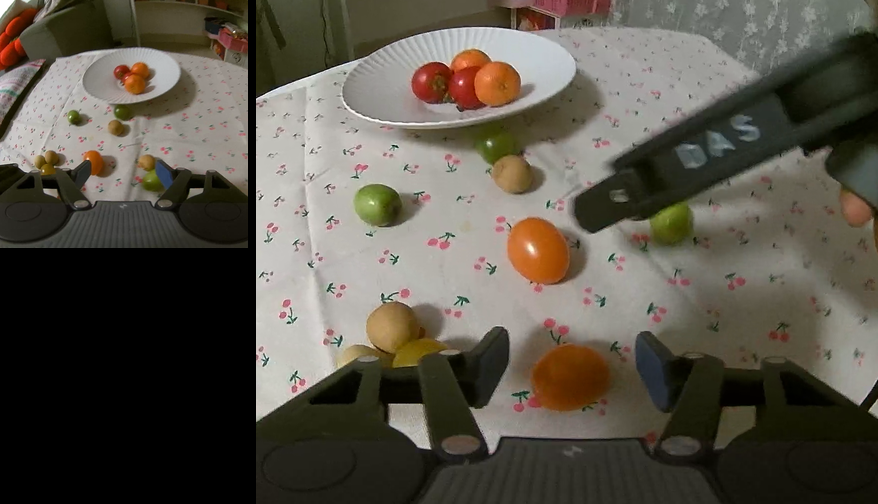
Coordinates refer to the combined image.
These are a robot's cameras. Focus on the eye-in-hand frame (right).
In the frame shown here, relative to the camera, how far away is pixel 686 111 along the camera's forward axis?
354 mm

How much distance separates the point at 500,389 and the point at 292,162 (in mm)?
272

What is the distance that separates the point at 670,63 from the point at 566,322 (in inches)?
15.71

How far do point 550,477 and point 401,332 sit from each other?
0.134m

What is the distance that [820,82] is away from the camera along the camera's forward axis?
7.2cm

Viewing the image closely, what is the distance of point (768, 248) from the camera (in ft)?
0.794

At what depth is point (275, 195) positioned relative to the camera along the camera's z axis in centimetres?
23.2

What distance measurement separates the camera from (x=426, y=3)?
1076mm

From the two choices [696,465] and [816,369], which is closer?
[696,465]

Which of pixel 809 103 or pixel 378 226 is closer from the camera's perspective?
pixel 809 103

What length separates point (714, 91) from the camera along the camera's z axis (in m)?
0.393

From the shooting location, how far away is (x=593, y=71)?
39.4 cm

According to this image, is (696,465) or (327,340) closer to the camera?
(696,465)

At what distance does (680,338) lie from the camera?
19.3 centimetres

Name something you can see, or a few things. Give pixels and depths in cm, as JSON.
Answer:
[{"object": "round orange fruit", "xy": [571, 384], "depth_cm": 15.4}]

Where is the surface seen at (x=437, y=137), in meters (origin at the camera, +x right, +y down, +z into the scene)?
(-0.107, -0.095, 0.286)

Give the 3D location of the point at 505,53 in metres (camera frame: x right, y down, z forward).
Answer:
(-0.065, -0.206, 0.345)

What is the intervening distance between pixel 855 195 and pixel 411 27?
1460mm
